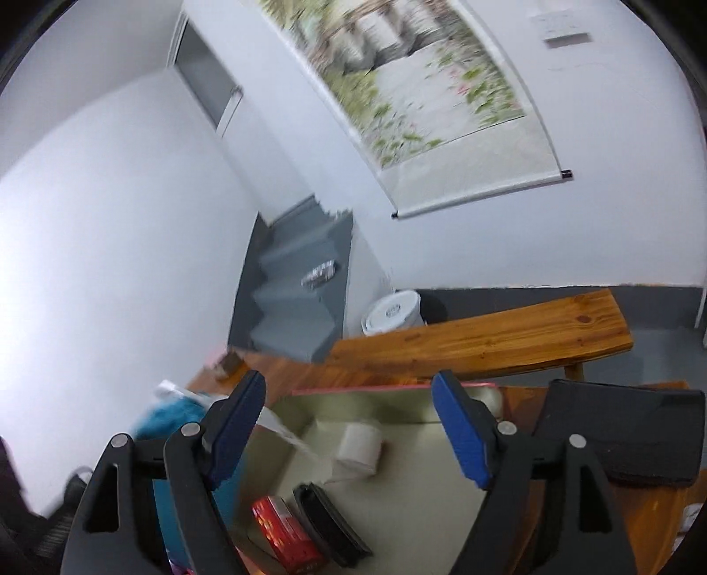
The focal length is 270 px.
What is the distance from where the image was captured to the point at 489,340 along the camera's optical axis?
65.5 cm

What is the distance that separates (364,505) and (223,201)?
211.2 cm

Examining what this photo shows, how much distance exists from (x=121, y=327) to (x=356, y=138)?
1765 millimetres

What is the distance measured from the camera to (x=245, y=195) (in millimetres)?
1934

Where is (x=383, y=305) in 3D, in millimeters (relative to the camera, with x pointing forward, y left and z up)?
(1381, -179, -19)

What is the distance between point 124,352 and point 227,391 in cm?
145.4

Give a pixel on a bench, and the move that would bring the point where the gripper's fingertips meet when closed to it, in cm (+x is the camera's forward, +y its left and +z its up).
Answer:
[486, 340], offset (53.1, -37.1, -6.8)

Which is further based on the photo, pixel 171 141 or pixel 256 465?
pixel 171 141

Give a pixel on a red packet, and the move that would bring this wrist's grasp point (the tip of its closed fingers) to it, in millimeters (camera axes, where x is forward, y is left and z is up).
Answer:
[283,531], offset (30, 54, -152)

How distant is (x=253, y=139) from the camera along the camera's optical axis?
1.489 meters

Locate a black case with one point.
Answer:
[618, 434]

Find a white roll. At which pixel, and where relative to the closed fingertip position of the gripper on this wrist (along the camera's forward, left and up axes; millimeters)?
(360, 444), offset (71, -9, -80)

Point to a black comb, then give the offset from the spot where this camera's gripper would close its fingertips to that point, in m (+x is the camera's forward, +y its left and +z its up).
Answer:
(327,518), offset (0.037, 0.017, -0.136)

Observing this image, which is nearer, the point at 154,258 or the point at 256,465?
the point at 256,465

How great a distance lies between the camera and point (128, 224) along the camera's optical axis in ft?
4.386

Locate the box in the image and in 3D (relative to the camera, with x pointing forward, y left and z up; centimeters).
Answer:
(375,393), at (23.2, -2.4, -8.1)

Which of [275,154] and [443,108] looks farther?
[275,154]

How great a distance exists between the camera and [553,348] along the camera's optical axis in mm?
502

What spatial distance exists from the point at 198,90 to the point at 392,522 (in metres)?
2.625

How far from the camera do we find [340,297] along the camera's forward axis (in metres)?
1.361

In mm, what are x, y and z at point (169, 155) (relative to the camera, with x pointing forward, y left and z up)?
(1486, 1336, 1095)

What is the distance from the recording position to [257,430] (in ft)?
0.850

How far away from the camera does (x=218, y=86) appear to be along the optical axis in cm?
132.4
